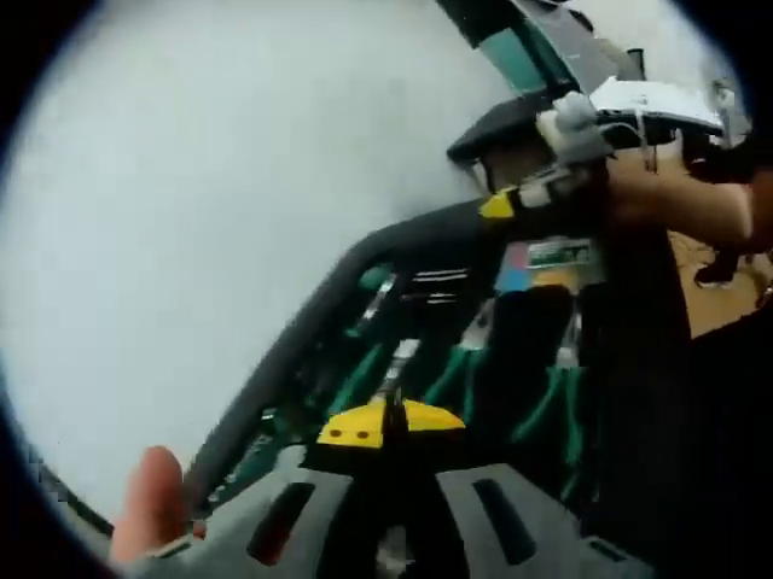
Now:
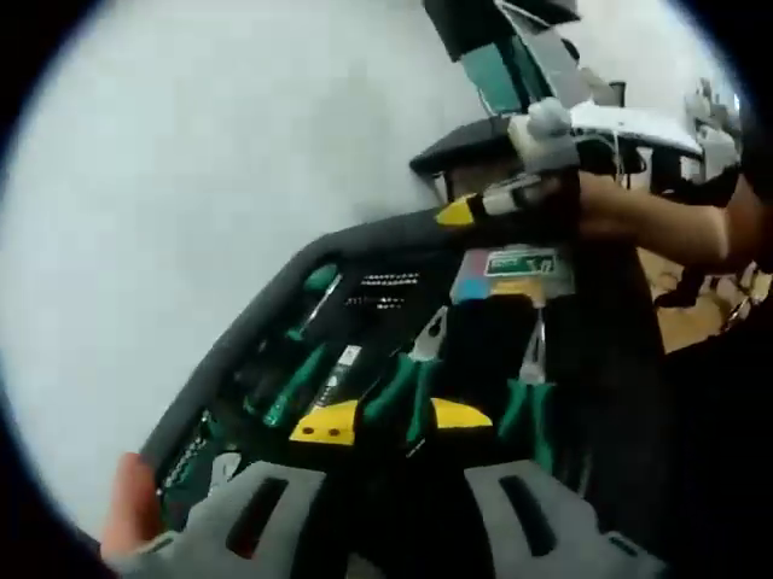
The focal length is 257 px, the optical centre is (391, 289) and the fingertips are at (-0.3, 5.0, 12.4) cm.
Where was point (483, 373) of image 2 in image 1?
[525, 360]
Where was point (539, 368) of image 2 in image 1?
[573, 354]
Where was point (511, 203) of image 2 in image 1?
[546, 196]
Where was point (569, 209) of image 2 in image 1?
[599, 198]
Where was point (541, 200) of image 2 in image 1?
[573, 192]
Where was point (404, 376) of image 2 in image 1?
[455, 366]
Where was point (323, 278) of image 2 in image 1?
[374, 277]
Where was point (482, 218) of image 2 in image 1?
[520, 211]
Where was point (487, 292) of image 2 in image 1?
[528, 284]
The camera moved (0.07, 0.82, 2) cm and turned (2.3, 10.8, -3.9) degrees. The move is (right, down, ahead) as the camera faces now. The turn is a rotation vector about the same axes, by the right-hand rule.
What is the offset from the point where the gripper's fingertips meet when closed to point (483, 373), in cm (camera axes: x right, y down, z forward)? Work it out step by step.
Match in image 1: (525, 360)
Lens distortion: too large to triangulate
Depth: about 15.0 cm
Right of the camera: about 5.8 cm
Down from the camera: about 5.3 cm
From the fingertips = (right, down, depth) - fingertips = (5.8, 5.3, 15.0) - (-0.3, 5.0, 12.4) = (6.1, 0.3, 2.6) cm
If I closed now, would that point be between the fingertips? no
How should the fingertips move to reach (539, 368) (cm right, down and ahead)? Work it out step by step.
Match in image 1: (573, 354)
Lens distortion: too large to triangulate
Depth: about 13.3 cm
Right of the camera: about 9.0 cm
Down from the camera: about 4.8 cm
From the fingertips = (right, down, depth) - fingertips = (9.0, 4.8, 13.3) - (-0.3, 5.0, 12.4) = (9.3, -0.2, 0.9) cm
If I closed now, would that point be between the fingertips? no
